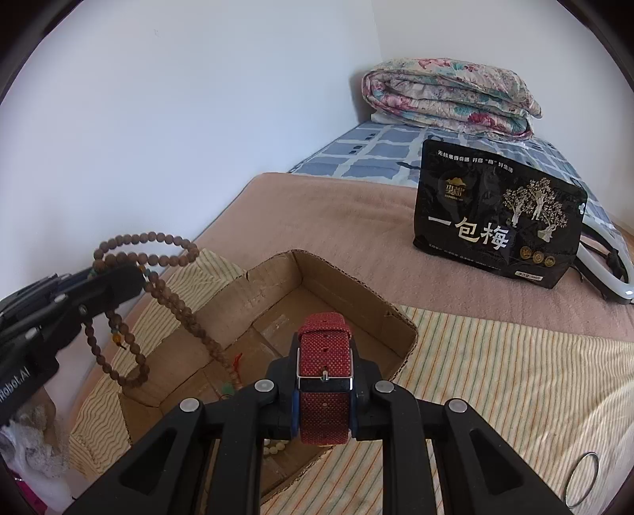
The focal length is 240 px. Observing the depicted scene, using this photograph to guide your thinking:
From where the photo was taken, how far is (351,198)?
1.412 ft

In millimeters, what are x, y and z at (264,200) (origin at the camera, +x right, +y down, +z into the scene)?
(-112, -153, 473)

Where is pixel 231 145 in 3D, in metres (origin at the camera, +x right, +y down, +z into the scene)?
(-0.191, -0.280, 0.451)

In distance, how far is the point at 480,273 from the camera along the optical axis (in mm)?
274

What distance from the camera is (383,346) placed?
22.9 centimetres

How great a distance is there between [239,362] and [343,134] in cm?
89.7

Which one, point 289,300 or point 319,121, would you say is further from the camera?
point 319,121

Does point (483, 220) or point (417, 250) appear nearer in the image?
point (483, 220)

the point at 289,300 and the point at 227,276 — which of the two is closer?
the point at 289,300

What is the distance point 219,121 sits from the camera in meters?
0.40

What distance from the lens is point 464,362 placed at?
20.2 cm

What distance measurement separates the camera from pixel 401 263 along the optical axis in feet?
1.01

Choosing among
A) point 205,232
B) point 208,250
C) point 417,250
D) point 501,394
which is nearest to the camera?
point 501,394

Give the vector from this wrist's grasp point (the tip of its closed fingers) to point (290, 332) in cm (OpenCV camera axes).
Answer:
(-3.2, 2.5, 12.6)

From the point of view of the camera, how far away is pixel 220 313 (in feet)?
0.79

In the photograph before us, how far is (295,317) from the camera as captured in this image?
0.27 m

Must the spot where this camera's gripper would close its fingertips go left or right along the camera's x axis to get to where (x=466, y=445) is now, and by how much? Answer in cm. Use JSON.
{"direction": "right", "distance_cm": 3.9}

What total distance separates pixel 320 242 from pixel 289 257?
0.11 meters

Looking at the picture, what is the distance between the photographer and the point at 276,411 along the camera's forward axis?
0.07m

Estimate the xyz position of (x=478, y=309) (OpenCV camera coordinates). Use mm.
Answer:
(185, 40, 240)

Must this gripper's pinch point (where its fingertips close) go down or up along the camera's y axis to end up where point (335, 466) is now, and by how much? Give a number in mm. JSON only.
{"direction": "down", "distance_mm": 128}

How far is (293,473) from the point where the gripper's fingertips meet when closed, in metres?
0.14

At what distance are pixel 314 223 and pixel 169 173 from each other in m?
0.28

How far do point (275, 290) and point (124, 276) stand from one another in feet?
0.62

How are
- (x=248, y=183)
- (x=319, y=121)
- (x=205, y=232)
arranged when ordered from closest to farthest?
(x=205, y=232), (x=248, y=183), (x=319, y=121)

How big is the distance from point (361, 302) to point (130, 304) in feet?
1.32

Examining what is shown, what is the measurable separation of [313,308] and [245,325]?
0.08 meters
